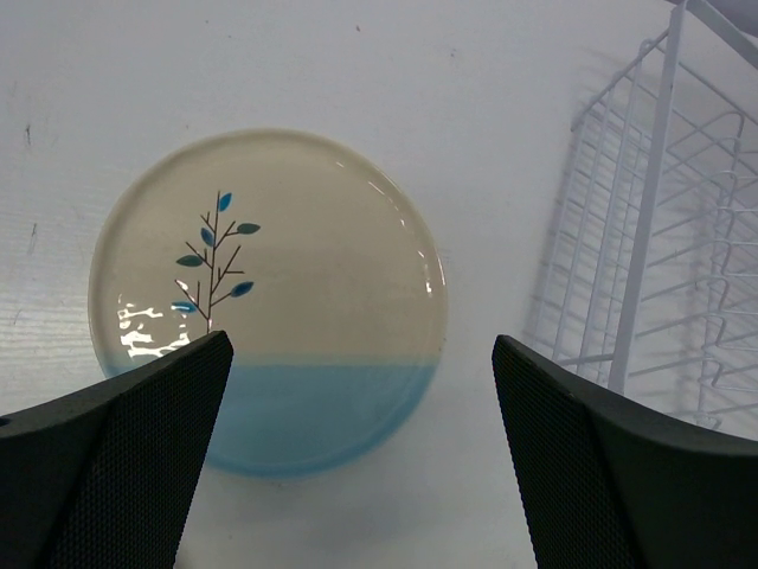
Is 300 millimetres of forward travel enough to carry the fingertips beyond the point where they line up with the plate at column 272, row 237?
A: Yes
B: No
A
Destination is the plate at column 272, row 237. Moving the rack at column 685, row 257 there: closer to the camera or farther from the camera?
A: farther
B: closer
B
Compared to the rack at column 685, row 257, is the plate at column 272, row 237 more to the left or to the right in this photo?
A: right
B: left
B
